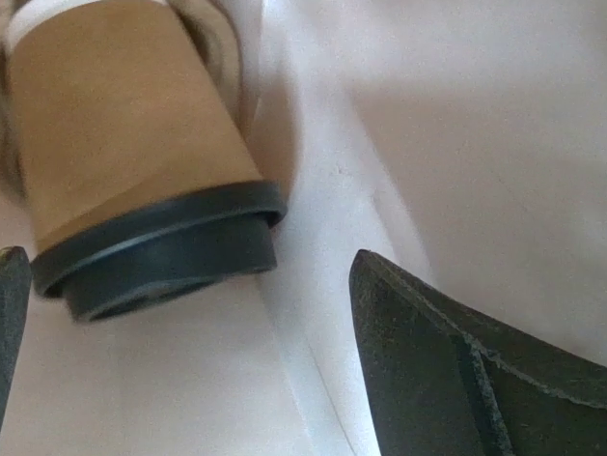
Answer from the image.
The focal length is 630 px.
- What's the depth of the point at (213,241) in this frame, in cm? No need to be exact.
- ~16cm
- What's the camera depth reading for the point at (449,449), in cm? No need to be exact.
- ~10cm
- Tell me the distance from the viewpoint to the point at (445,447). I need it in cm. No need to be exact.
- ~10cm
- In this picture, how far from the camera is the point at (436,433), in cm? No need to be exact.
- ~10cm
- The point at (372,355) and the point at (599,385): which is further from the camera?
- the point at (372,355)
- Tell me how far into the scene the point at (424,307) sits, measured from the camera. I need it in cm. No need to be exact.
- ~11cm
